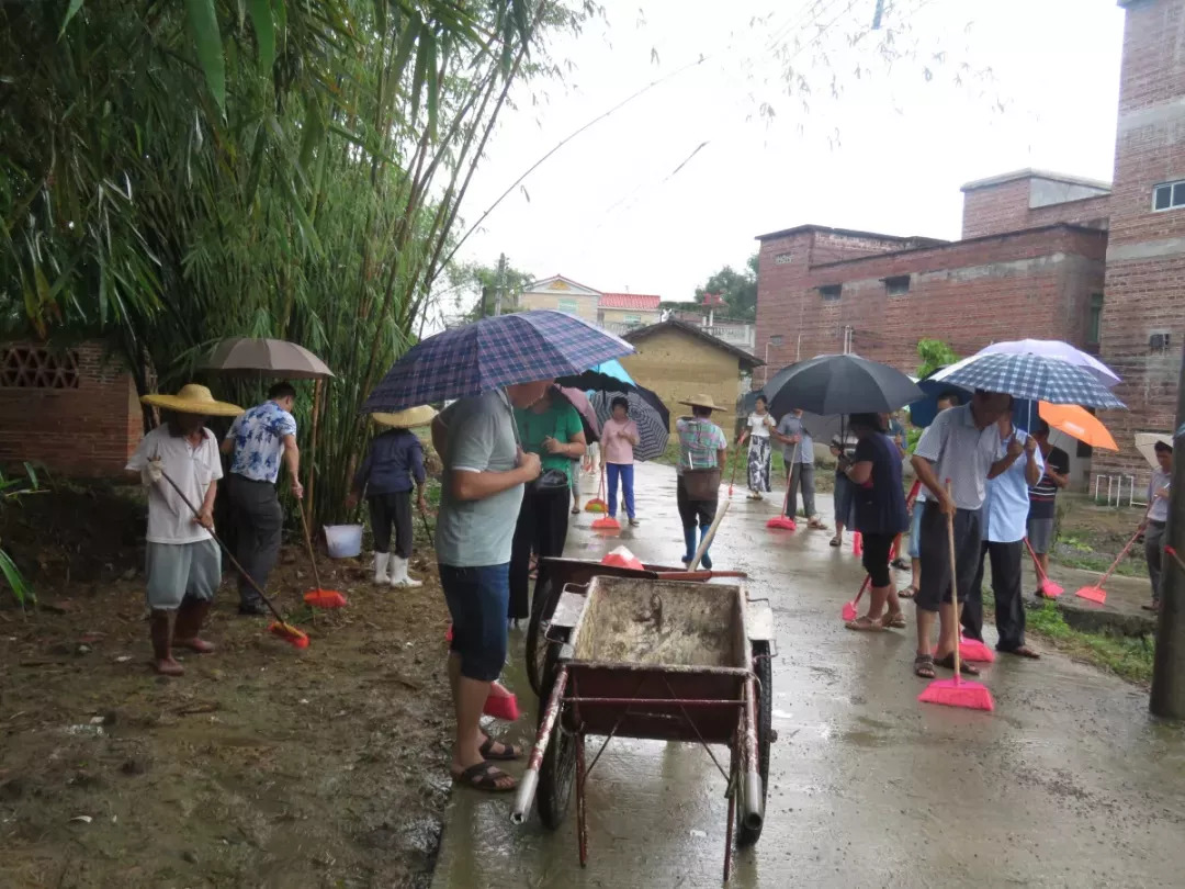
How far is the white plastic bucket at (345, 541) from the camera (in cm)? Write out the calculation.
Endpoints: (325, 540), (362, 540)
Physical size ≈ 27.3 cm
Size in the image = 362 − 325 = 37 px
Focal length ≈ 950 px
Depth = focal length × physical size / size in the image = 950 × 27.3 / 37 = 700.9 cm
